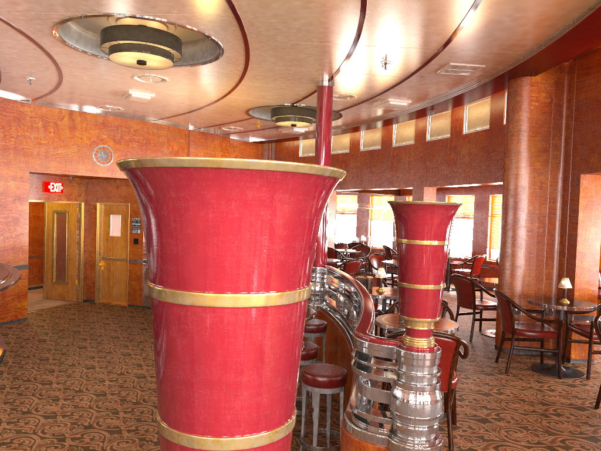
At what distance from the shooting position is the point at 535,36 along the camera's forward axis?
15.4 feet

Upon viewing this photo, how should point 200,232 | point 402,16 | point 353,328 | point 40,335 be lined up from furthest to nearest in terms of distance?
point 40,335
point 353,328
point 402,16
point 200,232

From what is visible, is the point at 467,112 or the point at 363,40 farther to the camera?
the point at 467,112

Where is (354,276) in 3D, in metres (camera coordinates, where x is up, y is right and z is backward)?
(-0.54, 0.68, -6.48)

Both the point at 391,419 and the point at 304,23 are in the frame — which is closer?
the point at 391,419

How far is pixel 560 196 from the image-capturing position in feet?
19.4

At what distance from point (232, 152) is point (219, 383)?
11330mm

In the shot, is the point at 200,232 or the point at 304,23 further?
the point at 304,23

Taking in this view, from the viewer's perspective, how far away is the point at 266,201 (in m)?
0.76

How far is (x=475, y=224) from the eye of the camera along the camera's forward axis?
1165 centimetres

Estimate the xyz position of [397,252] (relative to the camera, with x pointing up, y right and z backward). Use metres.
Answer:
(-0.10, 0.51, -2.75)

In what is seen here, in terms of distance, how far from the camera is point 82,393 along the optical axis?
5.39m

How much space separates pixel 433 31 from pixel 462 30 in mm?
249

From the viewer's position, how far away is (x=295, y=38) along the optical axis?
4.98 m

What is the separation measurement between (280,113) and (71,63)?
3.40m

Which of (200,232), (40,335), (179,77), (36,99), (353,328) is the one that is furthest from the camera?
(36,99)

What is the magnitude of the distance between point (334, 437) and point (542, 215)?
3.45 m

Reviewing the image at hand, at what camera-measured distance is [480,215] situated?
1154 cm

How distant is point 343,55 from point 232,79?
1.76 meters

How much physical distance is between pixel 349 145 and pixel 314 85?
4389mm

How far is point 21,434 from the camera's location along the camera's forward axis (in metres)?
4.39

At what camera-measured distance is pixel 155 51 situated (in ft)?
16.7

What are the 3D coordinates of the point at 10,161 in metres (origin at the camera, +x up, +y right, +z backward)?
(1.13, -4.57, -8.21)
